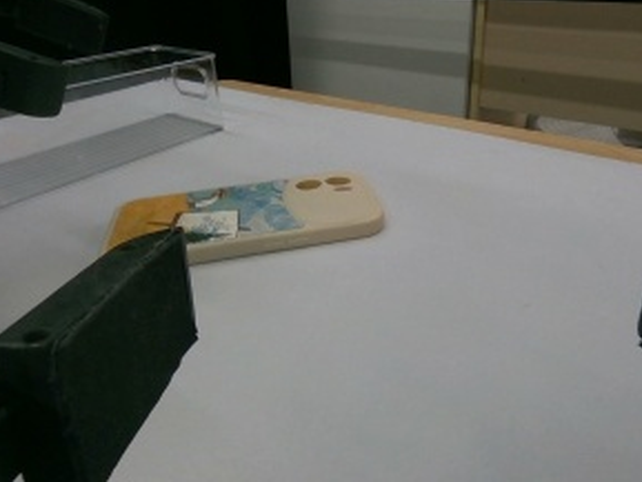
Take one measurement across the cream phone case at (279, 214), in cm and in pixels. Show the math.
Actual size: about 16.6 cm
Edges: (106, 240), (377, 201)
Size in pixels = sqrt((377 - 106)^2 + (240 - 201)^2) = 274 px
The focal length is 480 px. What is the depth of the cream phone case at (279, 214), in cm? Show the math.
Distance from the camera = focal length * actual size / size in pixels = 480 * 16.6 / 274 = 29.1 cm
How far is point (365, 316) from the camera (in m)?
0.235
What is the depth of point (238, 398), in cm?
19.4
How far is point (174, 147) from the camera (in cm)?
44.4
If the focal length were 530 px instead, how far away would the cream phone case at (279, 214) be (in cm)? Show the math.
Distance from the camera = focal length * actual size / size in pixels = 530 * 16.6 / 274 = 32.1 cm
